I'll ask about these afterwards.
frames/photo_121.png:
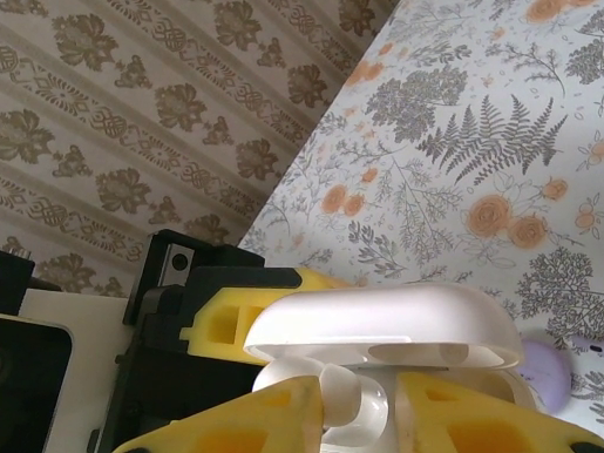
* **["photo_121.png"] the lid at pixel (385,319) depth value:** 0.084 m.
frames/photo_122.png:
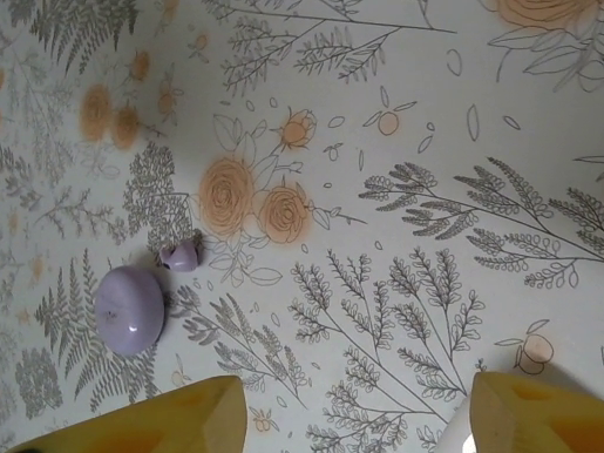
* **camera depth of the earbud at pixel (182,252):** 0.235 m.
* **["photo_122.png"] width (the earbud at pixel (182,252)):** 0.019 m.
